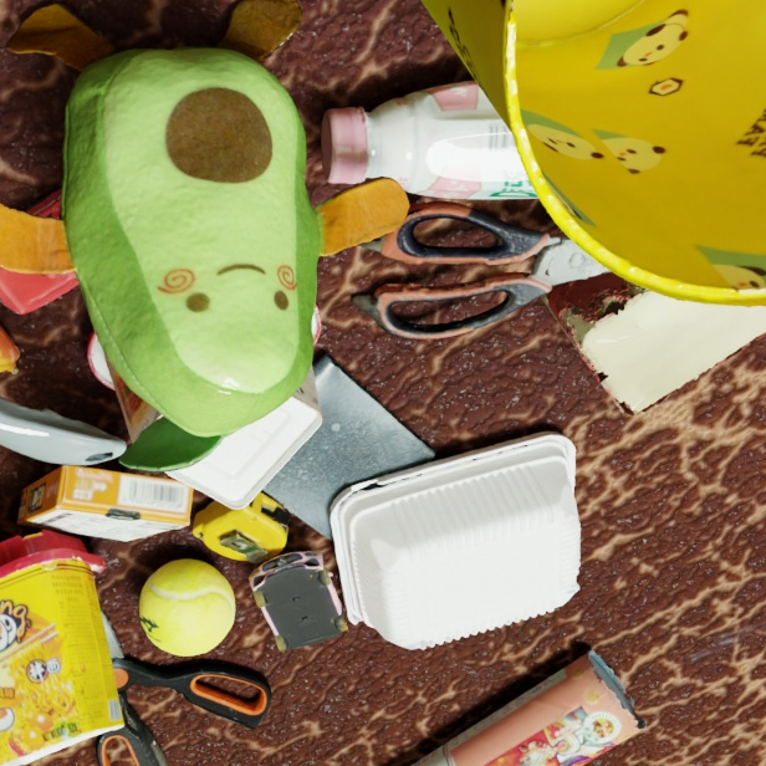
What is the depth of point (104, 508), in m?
0.668
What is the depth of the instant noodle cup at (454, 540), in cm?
77.7
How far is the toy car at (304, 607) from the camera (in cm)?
79.3
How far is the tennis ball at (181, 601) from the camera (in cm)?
77.4
